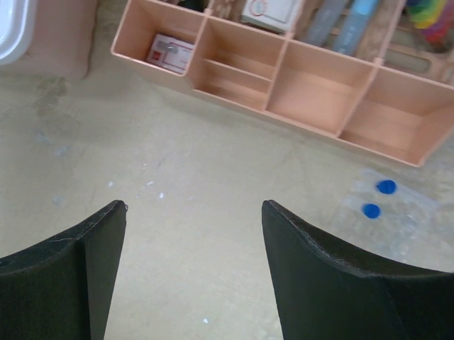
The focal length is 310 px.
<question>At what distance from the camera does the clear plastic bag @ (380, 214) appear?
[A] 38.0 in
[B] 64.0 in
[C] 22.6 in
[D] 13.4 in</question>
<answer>[D]</answer>
